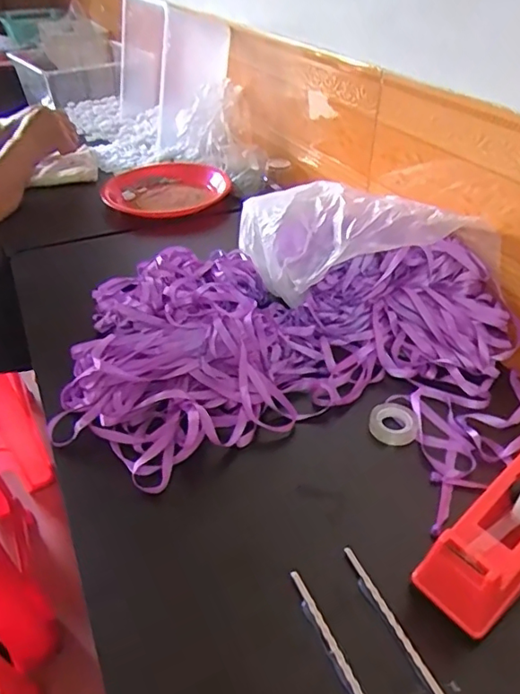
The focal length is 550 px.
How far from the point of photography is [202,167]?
3.885 feet

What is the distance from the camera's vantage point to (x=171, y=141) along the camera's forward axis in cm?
126.0

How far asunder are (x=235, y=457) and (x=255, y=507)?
73mm

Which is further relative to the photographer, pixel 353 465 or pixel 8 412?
pixel 8 412

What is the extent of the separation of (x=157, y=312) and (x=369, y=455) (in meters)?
0.29

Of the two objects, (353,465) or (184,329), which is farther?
(184,329)

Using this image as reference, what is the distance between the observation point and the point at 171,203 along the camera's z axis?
1010mm

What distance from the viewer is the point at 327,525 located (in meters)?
0.47

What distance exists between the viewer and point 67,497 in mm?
509

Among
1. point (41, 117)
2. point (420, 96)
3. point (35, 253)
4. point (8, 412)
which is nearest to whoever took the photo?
point (420, 96)

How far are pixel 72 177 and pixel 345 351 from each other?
78.3 centimetres

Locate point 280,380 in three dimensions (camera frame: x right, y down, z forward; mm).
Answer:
(23, 38, 618)

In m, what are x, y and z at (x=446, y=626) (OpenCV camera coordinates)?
(0.138, 0.207, 0.409)

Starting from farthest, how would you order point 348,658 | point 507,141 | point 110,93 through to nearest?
point 110,93 > point 507,141 > point 348,658

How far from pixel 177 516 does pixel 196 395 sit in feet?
0.46

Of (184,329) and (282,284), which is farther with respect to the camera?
(282,284)

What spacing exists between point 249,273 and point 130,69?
930 millimetres

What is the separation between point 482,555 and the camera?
0.37 meters

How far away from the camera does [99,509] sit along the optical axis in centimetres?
49.5

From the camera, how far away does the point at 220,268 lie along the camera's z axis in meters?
0.74

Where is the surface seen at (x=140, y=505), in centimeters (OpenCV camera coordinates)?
(-10.8, 14.3, 50.0)

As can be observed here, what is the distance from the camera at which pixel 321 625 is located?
1.323ft

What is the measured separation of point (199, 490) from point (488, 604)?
0.26 metres
